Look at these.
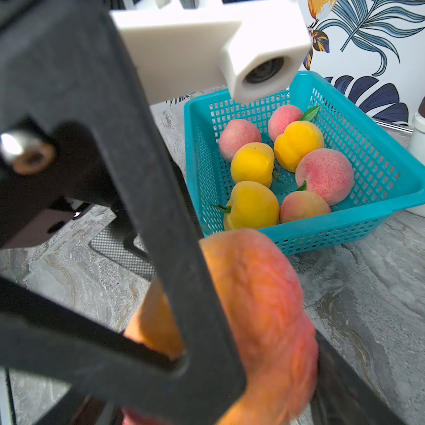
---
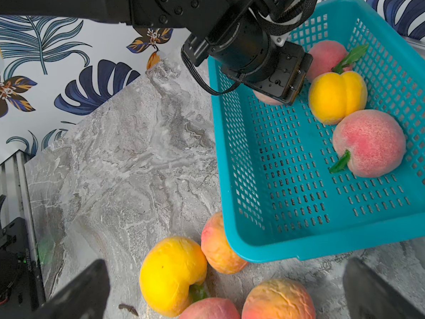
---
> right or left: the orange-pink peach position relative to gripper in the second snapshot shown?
right
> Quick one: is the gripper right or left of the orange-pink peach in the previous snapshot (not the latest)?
left
